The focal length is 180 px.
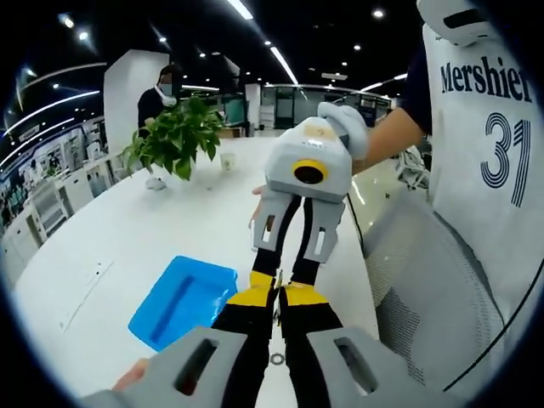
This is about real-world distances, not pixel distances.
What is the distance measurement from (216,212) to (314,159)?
42.8 cm

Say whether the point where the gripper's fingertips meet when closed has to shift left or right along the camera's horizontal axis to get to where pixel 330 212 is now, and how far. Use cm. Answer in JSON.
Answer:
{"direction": "right", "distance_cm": 5.0}

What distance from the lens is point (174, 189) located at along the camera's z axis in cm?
64.0

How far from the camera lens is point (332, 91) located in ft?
16.643

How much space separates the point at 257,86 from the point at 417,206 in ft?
22.028

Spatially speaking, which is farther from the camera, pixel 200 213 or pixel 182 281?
pixel 200 213

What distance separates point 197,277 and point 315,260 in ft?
0.787

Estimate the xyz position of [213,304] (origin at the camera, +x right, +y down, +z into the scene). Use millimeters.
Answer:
(-100, 165, 250)

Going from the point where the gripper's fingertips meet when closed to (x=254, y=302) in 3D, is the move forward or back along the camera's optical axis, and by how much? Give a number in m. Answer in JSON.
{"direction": "back", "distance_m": 0.028}

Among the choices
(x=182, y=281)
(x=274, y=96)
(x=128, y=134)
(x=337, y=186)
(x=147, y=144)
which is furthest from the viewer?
(x=274, y=96)

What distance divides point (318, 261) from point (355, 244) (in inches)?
10.70

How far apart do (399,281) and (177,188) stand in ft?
2.536

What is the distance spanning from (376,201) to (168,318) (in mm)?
2402

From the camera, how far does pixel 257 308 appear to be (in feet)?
0.264

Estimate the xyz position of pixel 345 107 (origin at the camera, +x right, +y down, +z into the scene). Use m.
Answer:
(0.063, -0.087, 0.135)

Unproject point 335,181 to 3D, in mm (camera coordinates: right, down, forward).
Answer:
(48, -18, 136)

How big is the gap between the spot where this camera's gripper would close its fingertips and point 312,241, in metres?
0.059

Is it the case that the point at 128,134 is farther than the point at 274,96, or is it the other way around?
the point at 274,96

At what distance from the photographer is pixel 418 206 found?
0.256 m

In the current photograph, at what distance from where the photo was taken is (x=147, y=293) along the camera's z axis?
9.70 inches

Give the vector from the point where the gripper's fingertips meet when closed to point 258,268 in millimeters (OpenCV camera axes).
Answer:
(-18, -1, 38)

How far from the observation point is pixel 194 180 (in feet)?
2.341

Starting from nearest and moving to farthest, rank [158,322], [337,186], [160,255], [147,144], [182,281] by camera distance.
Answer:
[337,186]
[158,322]
[182,281]
[160,255]
[147,144]

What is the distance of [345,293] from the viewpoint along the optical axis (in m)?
0.268

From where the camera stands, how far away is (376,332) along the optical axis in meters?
0.190

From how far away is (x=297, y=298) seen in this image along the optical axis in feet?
0.293

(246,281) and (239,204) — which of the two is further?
(239,204)
